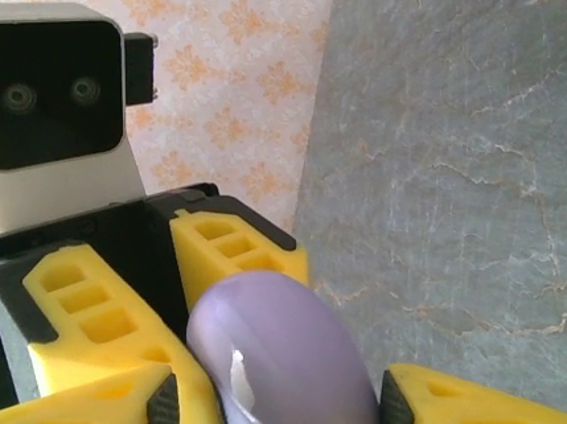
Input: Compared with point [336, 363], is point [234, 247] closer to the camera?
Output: no
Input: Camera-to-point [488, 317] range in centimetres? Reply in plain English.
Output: Estimated at 28.8 cm.
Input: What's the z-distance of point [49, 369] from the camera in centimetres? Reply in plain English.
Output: It's 10.2 cm away.
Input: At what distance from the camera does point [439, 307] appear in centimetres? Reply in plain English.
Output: Estimated at 33.5 cm.
